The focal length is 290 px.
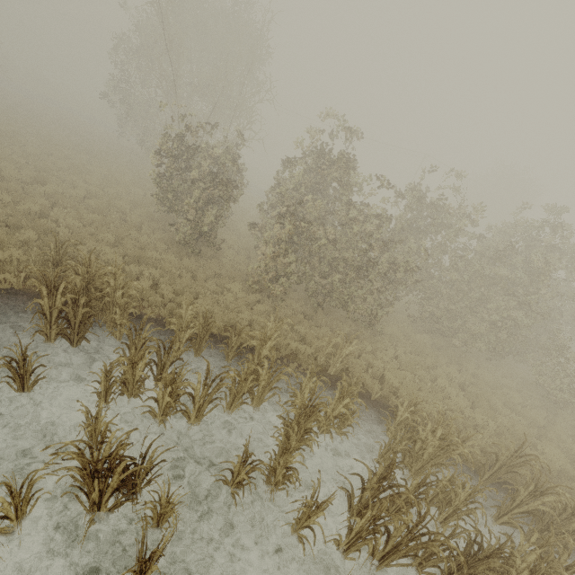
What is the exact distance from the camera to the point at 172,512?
3914mm

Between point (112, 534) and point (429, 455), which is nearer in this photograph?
point (112, 534)

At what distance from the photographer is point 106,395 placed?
5.43 meters

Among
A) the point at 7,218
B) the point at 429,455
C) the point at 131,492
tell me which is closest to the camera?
the point at 131,492

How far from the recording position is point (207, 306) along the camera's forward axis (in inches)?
351

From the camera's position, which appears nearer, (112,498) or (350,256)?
(112,498)

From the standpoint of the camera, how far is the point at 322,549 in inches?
198

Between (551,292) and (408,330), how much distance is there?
561 cm

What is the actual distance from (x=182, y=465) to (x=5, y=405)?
328 cm

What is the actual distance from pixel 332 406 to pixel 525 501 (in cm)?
439

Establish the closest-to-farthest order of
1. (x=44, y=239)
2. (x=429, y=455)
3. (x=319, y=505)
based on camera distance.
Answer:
(x=319, y=505) < (x=429, y=455) < (x=44, y=239)

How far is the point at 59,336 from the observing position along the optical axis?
659cm

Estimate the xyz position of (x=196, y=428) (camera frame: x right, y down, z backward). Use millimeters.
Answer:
(-1904, 2936, -6004)

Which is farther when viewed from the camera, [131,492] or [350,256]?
[350,256]

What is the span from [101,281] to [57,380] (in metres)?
2.21

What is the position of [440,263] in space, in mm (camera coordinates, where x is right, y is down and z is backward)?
(7151, -1111, -13422)

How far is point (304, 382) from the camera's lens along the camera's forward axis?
7023 mm

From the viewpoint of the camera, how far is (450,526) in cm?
570

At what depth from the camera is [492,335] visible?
488 inches

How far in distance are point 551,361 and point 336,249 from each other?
10418 millimetres
